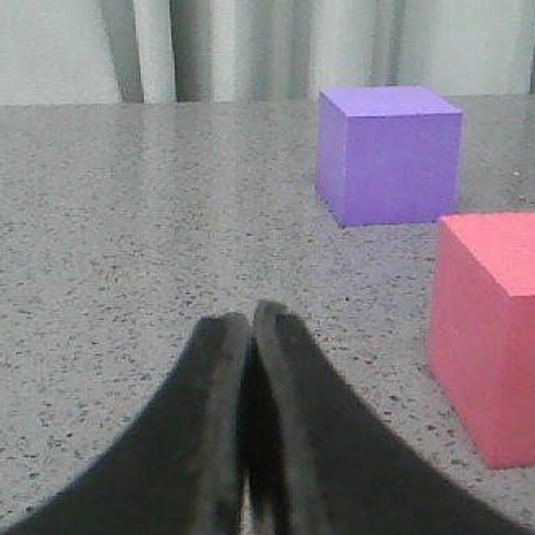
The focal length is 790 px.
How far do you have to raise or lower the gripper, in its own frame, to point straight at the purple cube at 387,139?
4.7 cm down.
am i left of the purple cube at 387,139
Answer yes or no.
Yes.
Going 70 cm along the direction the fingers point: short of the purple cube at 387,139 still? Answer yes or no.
No.
